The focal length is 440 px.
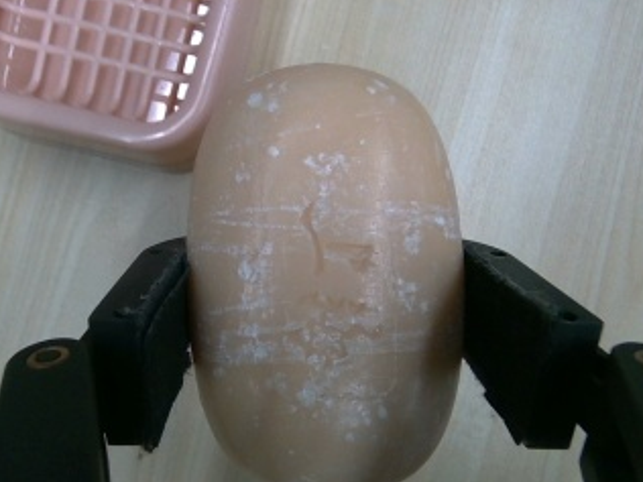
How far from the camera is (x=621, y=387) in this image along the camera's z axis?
6.5 centimetres

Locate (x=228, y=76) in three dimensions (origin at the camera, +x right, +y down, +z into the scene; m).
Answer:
(-0.027, -0.048, 0.126)

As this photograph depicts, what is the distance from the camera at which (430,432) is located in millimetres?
83

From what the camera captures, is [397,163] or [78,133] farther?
[78,133]

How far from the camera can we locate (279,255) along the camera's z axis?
2.94 inches

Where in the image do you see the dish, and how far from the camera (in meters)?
[90, 76], 0.118 meters

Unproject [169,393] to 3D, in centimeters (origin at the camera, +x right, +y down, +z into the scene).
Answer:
(-2.7, 2.7, 7.6)

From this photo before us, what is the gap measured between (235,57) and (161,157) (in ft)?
0.119

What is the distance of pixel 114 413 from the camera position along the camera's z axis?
67 millimetres

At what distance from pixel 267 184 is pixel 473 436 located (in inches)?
5.22

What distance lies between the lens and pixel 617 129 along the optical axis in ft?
0.545

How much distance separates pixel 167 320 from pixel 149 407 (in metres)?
0.014

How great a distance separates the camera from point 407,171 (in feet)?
0.260

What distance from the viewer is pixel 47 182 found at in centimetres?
14.6

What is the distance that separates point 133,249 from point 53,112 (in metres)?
0.051

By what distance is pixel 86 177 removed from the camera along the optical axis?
0.485 ft

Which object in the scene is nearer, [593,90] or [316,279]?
[316,279]

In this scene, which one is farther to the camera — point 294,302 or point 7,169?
point 7,169
